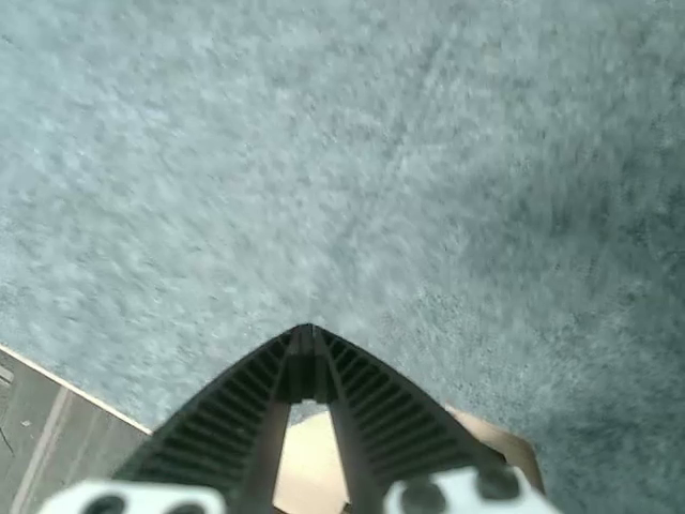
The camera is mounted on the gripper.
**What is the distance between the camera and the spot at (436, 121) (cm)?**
23.1 centimeters.

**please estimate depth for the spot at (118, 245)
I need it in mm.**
264 millimeters.

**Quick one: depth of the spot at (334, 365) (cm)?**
10.9 centimeters.

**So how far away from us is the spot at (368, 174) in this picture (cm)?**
23.8 centimeters.

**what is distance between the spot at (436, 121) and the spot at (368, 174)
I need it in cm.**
4.0 centimeters.

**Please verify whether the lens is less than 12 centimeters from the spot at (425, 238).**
No.

